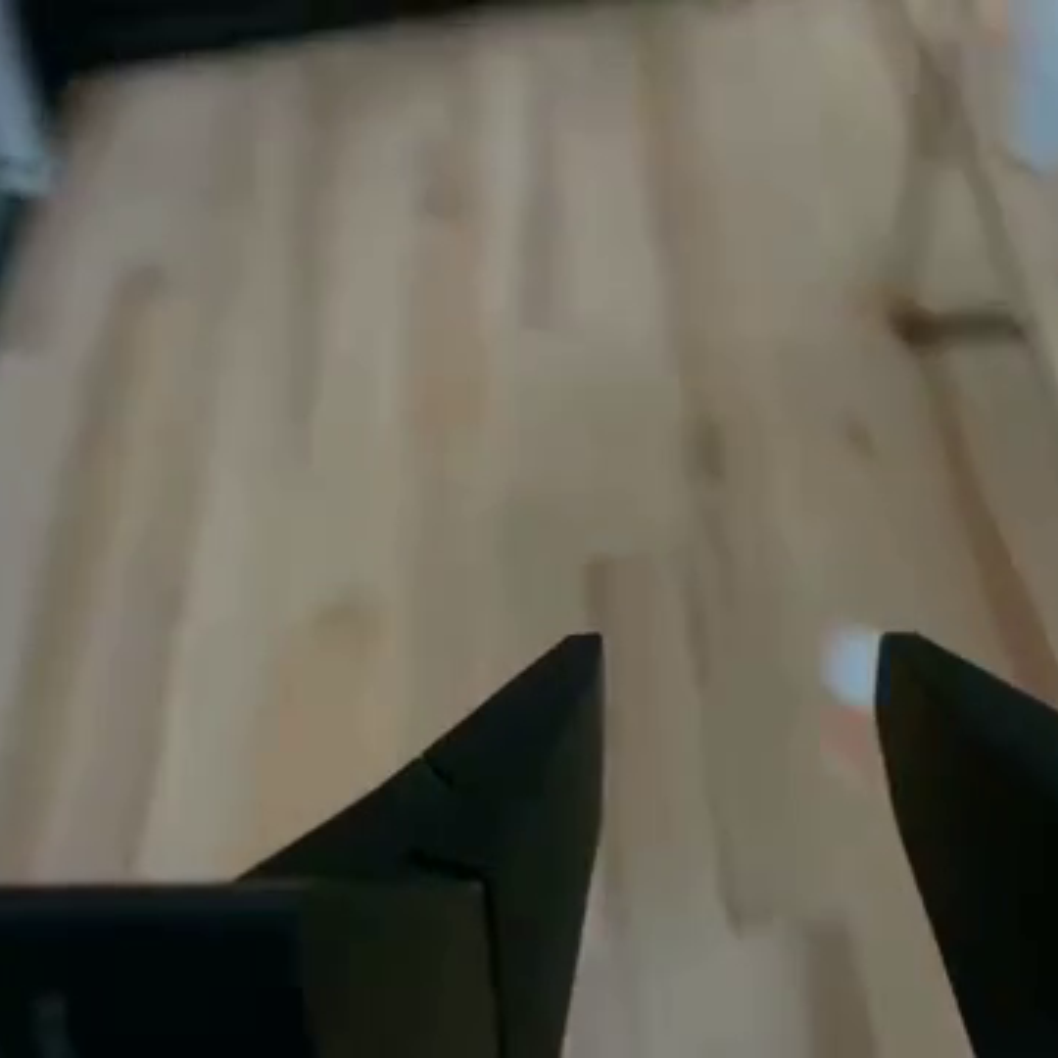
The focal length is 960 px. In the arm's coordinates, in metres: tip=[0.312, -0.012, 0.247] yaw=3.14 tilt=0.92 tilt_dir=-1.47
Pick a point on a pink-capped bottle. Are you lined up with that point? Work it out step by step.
Pink-capped bottle: at (850, 674)
Going straight down, the gripper lands at: (801, 973)
Offset right in the image ~ 0.027 m
Offset up in the image ~ 0.107 m
Image right, in the arm's axes = (cos(yaw), sin(yaw)) = (cos(3.14), sin(3.14)) = (-1.000, 0.002)
Image up, in the arm's axes = (-sin(yaw), cos(yaw)) = (-0.002, -1.000)
Move = offset right * image right + offset up * image up = 0.027 * (-1.000, 0.002) + 0.107 * (-0.002, -1.000) = (-0.027, -0.107) m
Goal = tip + move = (0.312, -0.012) + (-0.027, -0.107) = (0.285, -0.119) m
Distance to move = sqrt((-0.027)**2 + (-0.107)**2) = 0.110 m
Lined up (within 0.02 m)? 0.110 >= 0.02, so no
